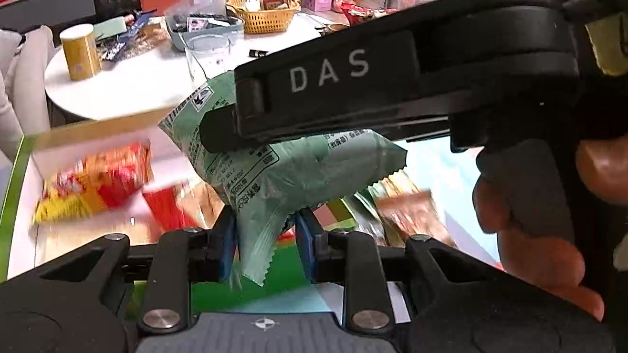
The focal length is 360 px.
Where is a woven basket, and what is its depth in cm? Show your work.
Location: (266, 21)
Endpoints: (237, 14), (297, 11)
Size in pixels = sqrt((297 - 237)^2 + (14 - 11)^2) = 60 px
True size ≈ 16.5 cm
Distance from the camera = focal length * true size / size in pixels = 360 * 16.5 / 60 = 99.0 cm
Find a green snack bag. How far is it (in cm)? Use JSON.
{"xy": [266, 182], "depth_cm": 13.1}
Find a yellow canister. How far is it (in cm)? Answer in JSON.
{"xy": [78, 40], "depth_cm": 71.6}
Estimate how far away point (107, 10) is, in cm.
201.8
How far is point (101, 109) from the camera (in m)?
0.663
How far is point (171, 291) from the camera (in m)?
0.071
